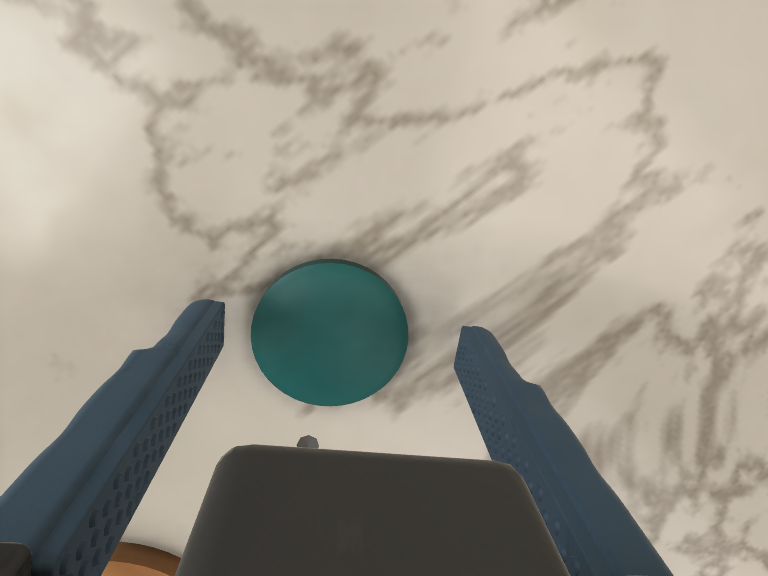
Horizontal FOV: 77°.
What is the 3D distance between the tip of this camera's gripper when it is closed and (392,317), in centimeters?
2.2

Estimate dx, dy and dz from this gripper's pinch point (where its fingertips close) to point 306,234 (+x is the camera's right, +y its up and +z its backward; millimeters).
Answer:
(-15, 36, -9)

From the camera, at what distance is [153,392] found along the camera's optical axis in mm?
107

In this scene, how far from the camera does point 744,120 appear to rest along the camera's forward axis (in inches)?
6.92

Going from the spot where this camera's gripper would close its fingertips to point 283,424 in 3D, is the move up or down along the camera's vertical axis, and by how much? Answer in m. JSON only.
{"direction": "down", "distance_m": 0.041}

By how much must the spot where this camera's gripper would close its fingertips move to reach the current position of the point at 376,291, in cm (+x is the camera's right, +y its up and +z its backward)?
(1.1, 1.5, -0.9)

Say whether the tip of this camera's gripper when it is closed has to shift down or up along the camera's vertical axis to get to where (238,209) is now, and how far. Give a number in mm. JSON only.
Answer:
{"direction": "up", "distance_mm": 45}

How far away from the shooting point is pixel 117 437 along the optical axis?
92 mm

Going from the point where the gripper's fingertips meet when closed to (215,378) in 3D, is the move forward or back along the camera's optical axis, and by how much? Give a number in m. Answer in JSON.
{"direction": "forward", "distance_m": 0.024}

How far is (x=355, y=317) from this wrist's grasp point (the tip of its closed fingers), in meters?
0.013

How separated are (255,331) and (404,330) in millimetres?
56

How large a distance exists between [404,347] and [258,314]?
57 mm

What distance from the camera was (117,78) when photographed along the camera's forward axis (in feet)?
0.507

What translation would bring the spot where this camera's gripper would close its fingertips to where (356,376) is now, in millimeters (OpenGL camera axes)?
(3, -18, -19)

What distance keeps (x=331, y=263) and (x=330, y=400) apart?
55 millimetres

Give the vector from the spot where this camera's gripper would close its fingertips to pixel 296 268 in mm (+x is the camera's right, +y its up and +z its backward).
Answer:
(-18, 24, -8)

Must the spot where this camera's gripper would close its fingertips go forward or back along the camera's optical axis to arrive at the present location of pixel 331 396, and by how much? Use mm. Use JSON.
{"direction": "forward", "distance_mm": 21}

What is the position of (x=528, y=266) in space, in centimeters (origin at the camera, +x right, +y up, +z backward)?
(5.6, 0.8, -18.7)

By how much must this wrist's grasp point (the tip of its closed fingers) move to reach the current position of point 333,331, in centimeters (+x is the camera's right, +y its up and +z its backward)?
(-0.5, 0.0, -1.2)

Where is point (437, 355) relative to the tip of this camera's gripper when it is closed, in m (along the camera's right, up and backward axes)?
(0.036, -0.011, -0.029)
